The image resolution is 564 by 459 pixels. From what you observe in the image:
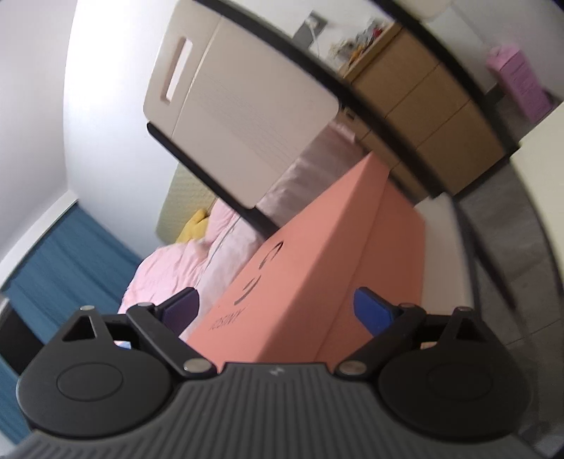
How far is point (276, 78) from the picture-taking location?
335mm

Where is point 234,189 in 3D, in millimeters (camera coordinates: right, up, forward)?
(-80, 77, 516)

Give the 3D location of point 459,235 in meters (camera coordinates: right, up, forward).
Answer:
(0.226, -0.009, 0.263)

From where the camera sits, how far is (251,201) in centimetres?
51.4

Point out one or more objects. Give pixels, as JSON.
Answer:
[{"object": "salmon-pink cardboard box", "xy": [317, 282]}]

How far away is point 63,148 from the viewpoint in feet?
6.90

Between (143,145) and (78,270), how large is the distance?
186.4cm

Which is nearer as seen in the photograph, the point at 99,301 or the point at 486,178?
the point at 486,178

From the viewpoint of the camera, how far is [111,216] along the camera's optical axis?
8.326 feet

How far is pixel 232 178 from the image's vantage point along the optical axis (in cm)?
50.2

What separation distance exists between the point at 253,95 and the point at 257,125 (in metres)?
0.05

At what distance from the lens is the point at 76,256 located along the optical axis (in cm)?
245.0

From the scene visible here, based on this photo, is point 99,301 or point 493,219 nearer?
point 493,219

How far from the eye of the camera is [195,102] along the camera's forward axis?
424 mm

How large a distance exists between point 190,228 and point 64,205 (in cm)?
224.4

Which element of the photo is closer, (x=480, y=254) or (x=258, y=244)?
(x=480, y=254)

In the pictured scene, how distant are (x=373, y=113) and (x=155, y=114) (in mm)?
434

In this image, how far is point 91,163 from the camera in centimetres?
206.3
